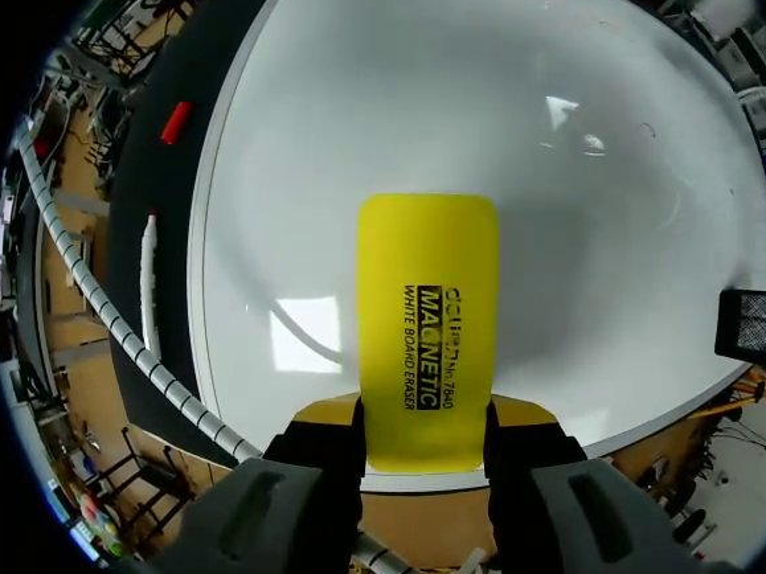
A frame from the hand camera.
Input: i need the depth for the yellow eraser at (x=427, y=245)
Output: 8.6 centimeters
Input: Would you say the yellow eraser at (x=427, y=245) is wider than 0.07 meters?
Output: No
